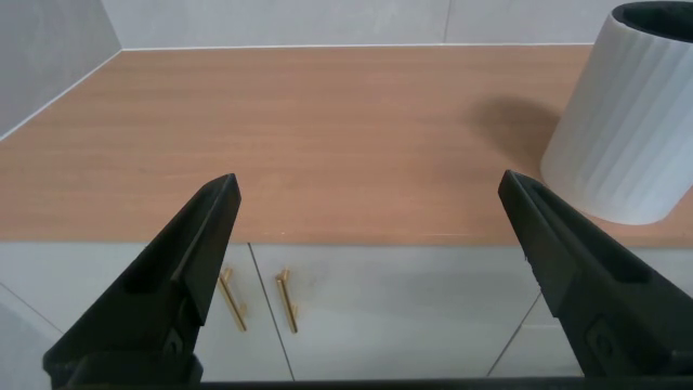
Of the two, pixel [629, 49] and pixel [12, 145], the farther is pixel [12, 145].
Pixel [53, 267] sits 47.7 cm from the camera.
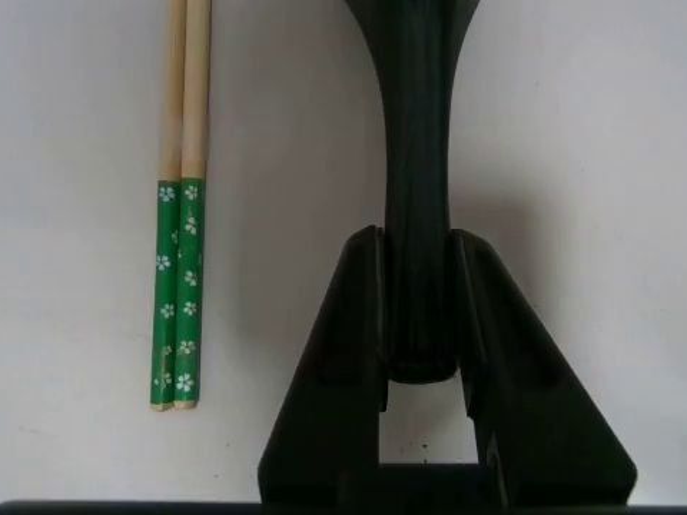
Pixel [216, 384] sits 16.3 cm from the camera.
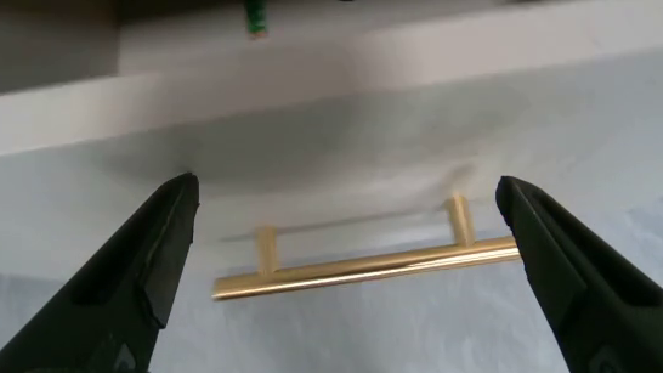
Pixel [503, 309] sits 57.6 cm from the camera.
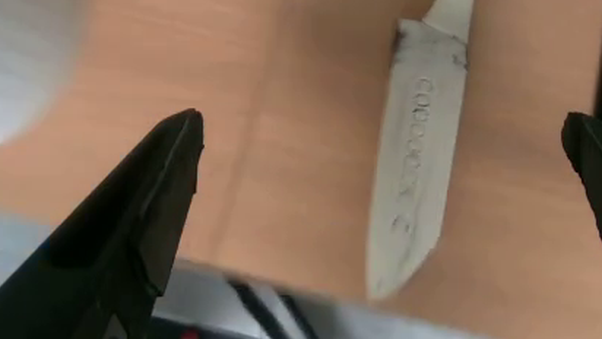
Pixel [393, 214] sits 28.5 cm from the camera.
